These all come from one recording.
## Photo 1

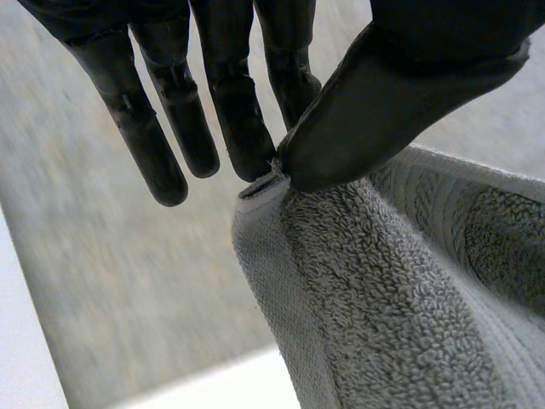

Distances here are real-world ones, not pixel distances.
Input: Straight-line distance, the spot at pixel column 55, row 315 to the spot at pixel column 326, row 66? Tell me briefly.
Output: Close to 0.580 meters.
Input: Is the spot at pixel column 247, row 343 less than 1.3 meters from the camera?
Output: Yes.
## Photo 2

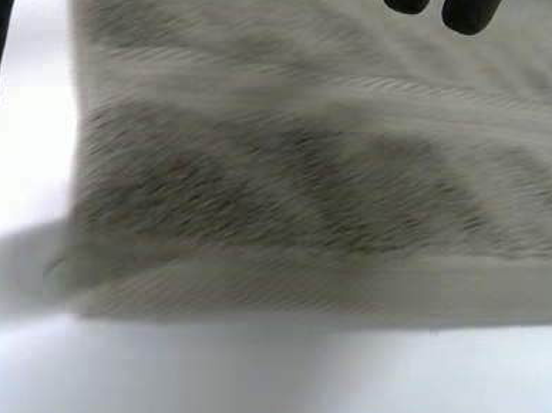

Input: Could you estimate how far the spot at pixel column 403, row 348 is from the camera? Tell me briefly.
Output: The depth is 0.159 meters.
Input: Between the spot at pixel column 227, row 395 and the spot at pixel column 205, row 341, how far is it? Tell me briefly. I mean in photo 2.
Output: About 0.014 meters apart.
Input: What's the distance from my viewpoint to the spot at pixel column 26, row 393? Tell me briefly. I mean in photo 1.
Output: Looks like 0.403 meters.
